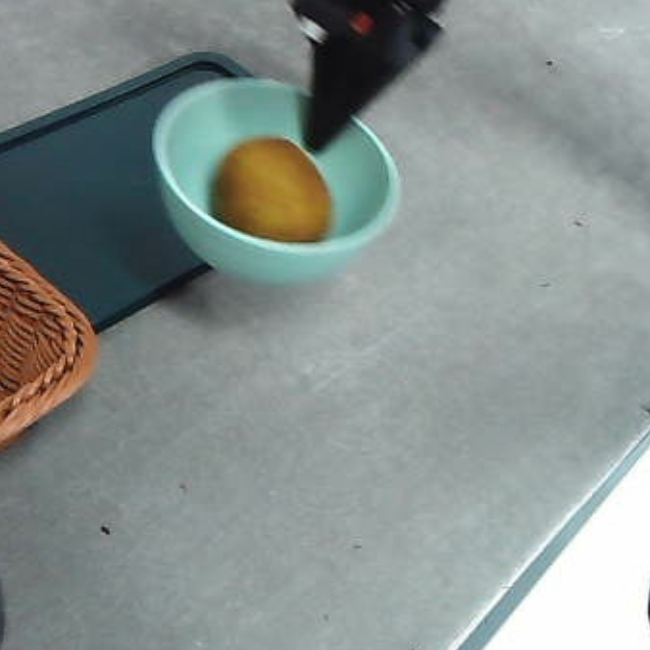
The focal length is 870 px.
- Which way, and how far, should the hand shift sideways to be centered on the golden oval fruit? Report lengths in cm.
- 3 cm left
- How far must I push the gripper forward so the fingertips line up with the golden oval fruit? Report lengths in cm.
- 38 cm
